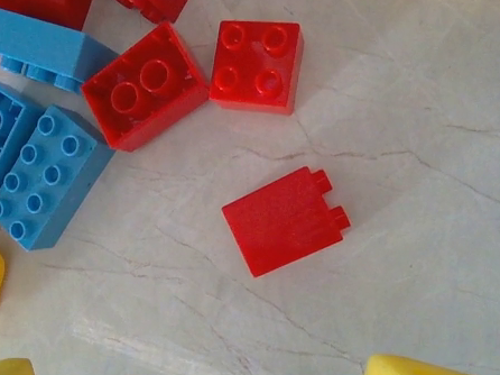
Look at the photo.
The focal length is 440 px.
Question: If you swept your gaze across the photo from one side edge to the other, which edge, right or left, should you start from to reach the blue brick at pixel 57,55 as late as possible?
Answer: right

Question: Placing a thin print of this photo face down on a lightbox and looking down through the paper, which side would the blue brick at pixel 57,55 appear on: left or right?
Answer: right

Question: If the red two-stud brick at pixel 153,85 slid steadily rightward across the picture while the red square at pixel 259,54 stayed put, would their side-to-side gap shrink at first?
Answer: yes

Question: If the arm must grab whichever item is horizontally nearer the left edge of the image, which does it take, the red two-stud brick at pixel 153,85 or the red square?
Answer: the red two-stud brick

